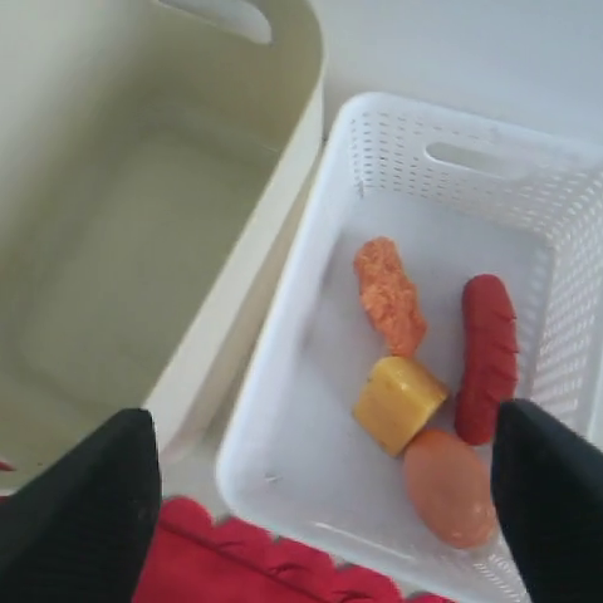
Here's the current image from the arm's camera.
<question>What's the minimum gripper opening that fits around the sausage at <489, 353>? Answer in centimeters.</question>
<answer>About 2.7 cm.</answer>
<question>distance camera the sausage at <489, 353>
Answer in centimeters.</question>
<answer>It's about 33.7 cm away.</answer>
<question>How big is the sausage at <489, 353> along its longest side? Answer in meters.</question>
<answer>Best guess, 0.094 m.</answer>
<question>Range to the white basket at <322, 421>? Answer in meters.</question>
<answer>It's about 0.348 m away.</answer>
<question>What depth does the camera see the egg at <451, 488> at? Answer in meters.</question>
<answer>That's 0.306 m.</answer>
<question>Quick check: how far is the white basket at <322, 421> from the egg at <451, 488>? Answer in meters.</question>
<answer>About 0.079 m apart.</answer>
